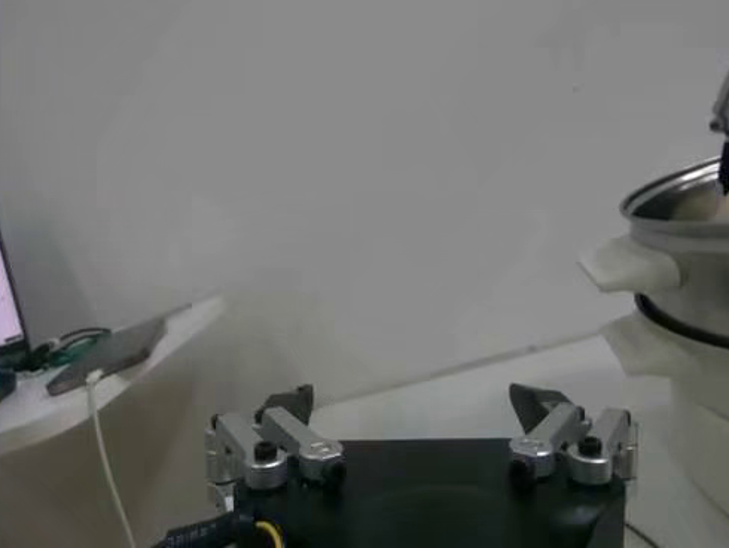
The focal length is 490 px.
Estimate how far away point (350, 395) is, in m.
0.745
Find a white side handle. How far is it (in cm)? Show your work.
Pixel: (625, 267)
Opposite edges: (580, 265), (677, 265)
Size in pixels = 677 - 580 = 97 px
True size ≈ 6.5 cm
Depth = focal length × true size / size in pixels = 490 × 6.5 / 97 = 32.8 cm
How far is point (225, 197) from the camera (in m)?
0.691
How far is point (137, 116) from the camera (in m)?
0.679
